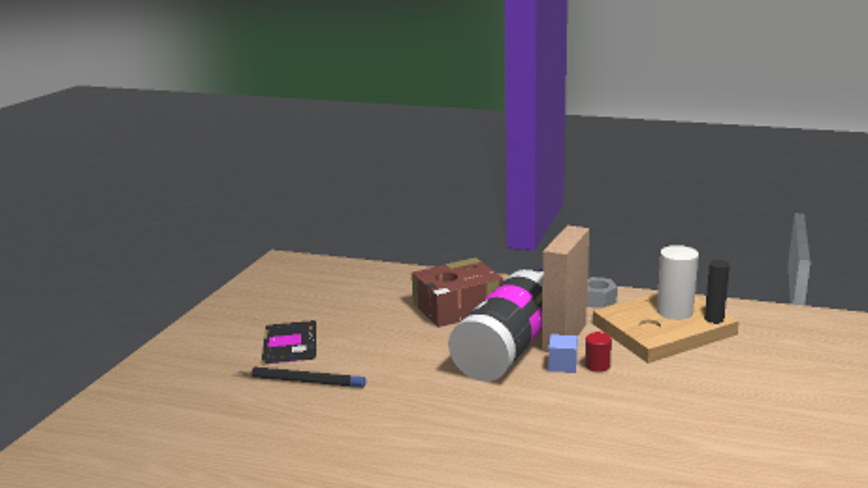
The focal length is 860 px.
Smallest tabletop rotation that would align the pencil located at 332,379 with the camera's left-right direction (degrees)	15°
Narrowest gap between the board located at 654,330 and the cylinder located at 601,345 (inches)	1.3 inches
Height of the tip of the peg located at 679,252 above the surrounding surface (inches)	2.7 inches
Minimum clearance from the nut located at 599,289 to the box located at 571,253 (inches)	1.6 inches
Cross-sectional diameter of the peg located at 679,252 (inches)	1.5 inches
